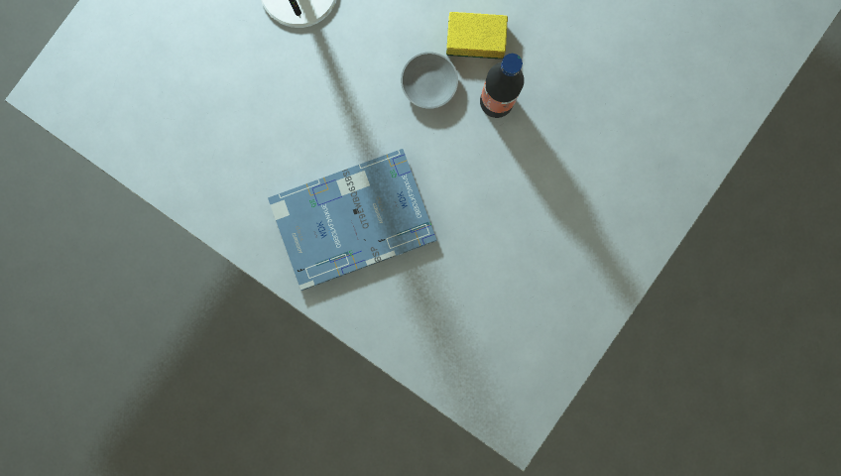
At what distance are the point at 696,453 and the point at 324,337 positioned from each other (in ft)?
3.405

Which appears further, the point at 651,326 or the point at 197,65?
the point at 651,326

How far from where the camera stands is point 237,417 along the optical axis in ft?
6.629

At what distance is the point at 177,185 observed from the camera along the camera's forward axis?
1.331m

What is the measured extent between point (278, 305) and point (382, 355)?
31.19 inches

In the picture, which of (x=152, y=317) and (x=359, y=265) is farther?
(x=152, y=317)

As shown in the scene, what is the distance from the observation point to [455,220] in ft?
4.351

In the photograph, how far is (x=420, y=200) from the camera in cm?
130.8

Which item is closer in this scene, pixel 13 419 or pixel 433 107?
pixel 433 107

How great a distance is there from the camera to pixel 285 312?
6.683 feet

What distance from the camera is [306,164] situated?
1.333m

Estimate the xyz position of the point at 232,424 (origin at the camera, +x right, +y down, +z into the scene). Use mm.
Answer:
(-502, 499, 2019)

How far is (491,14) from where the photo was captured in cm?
130.8

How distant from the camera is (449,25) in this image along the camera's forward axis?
1.305m

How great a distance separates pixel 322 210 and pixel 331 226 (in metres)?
0.032

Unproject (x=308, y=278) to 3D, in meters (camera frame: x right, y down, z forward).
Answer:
(-0.192, 0.069, 1.301)

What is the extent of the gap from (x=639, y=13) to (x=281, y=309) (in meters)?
1.189
